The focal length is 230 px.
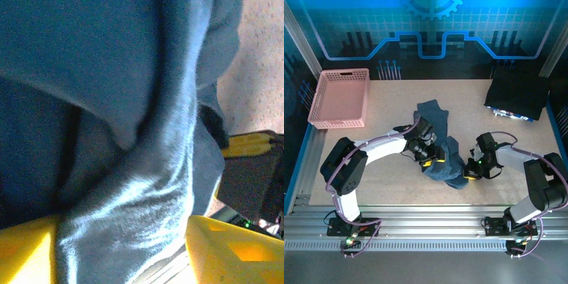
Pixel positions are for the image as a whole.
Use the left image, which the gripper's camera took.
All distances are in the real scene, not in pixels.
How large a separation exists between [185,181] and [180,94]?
0.145 feet

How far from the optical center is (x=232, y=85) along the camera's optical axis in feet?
0.684

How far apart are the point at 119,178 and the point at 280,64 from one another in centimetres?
24.9

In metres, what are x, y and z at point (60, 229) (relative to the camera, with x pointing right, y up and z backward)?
(-0.028, -0.031, -0.078)

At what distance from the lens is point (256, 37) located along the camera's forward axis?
20.0 centimetres

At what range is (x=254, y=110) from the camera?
259 mm

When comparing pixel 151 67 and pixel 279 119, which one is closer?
pixel 151 67

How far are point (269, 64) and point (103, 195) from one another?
0.759 ft

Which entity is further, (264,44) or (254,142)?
(264,44)

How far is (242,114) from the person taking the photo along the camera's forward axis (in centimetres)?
24.5

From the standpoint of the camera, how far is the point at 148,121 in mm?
72

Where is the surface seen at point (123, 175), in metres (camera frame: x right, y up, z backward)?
(-0.006, -0.011, -0.078)

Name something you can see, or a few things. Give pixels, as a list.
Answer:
- t-shirt (129,196)

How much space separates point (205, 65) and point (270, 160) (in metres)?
0.094

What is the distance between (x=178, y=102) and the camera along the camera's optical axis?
72mm

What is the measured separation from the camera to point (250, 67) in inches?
8.47

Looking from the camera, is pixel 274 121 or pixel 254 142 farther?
pixel 274 121

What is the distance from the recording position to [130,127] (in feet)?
0.232
